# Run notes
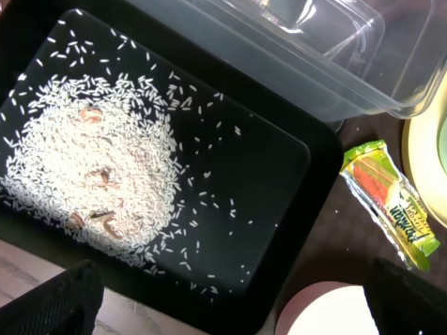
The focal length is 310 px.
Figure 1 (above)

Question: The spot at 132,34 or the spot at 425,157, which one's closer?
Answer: the spot at 132,34

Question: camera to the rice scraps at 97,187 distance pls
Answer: approximately 25.1cm

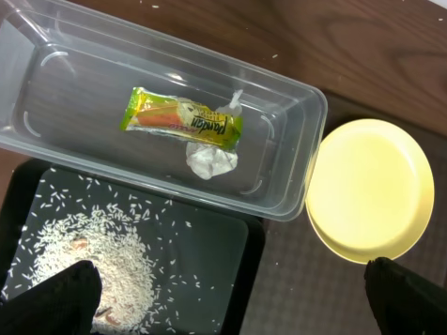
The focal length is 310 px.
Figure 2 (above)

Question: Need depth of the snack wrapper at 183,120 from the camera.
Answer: approximately 33.7cm

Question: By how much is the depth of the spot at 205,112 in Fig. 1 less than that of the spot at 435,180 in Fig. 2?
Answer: 15.7cm

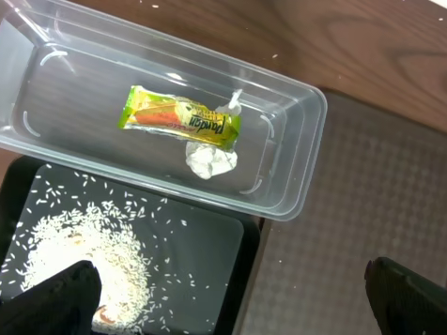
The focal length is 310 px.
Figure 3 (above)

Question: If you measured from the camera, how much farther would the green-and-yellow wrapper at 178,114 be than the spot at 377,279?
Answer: approximately 24.7cm

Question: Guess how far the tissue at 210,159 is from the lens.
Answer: approximately 34.1cm

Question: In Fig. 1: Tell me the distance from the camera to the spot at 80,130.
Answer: approximately 25.0cm

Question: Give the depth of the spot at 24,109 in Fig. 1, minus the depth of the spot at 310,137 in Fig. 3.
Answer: -5.3cm

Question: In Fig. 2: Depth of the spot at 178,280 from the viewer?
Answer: approximately 36.7cm

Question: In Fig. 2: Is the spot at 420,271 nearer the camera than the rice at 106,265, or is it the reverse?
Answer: the rice at 106,265

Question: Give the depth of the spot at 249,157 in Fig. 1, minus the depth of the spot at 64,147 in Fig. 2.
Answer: -7.6cm

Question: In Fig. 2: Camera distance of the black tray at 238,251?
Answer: approximately 38.0cm

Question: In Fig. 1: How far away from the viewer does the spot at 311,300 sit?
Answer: approximately 23.7cm

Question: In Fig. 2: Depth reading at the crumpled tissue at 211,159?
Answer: approximately 34.4cm

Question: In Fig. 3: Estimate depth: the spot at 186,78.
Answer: approximately 37.2cm

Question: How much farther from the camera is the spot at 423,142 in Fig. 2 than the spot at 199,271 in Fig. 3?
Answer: 5.8cm

